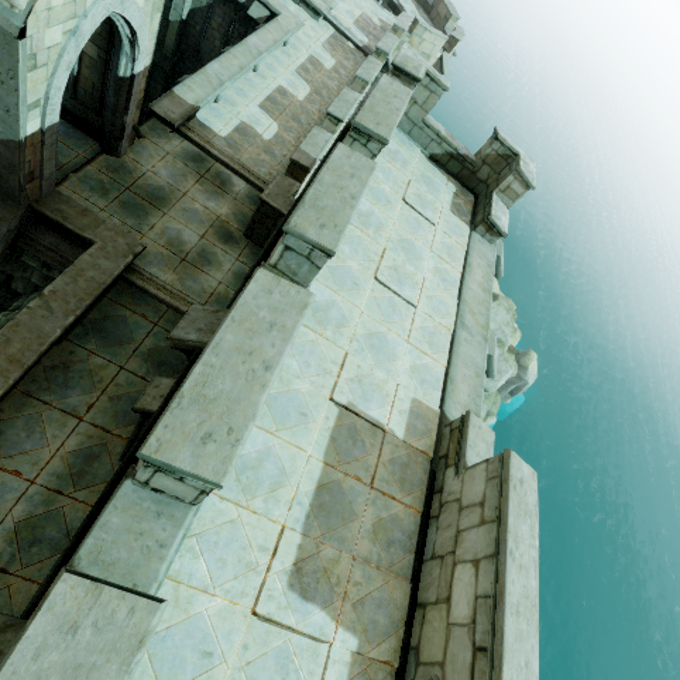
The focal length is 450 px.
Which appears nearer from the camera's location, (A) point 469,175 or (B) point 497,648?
(B) point 497,648

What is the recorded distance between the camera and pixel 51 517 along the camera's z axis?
7.83m

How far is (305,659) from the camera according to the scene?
4.26m

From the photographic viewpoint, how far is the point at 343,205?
585cm

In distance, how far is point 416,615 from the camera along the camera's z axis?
16.1 ft

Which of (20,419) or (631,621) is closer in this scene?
(20,419)

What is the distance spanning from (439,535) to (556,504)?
5053 cm

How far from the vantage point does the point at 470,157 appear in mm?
10753

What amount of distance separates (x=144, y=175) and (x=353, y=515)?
35.5ft

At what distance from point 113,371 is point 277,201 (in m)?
5.79

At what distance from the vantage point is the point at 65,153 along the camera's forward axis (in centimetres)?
1159

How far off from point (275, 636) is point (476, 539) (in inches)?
89.6

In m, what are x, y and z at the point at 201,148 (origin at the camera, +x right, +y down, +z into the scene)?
(-3.98, -5.54, 14.01)

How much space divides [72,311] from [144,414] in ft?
11.4

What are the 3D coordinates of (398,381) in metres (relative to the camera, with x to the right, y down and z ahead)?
(0.91, 0.64, 6.76)

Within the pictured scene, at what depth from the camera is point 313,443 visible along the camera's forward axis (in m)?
5.51

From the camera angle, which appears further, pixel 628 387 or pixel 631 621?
pixel 628 387

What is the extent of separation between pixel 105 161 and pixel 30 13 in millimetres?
4538

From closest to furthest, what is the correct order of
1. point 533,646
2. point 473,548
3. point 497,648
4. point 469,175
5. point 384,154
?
1. point 497,648
2. point 533,646
3. point 473,548
4. point 384,154
5. point 469,175

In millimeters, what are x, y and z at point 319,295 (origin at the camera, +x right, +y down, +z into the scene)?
(-272, -641, 6780)

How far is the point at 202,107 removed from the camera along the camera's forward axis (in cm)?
1487

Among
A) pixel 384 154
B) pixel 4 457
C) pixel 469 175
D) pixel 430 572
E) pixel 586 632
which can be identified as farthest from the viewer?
pixel 586 632

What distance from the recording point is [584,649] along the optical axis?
150 feet
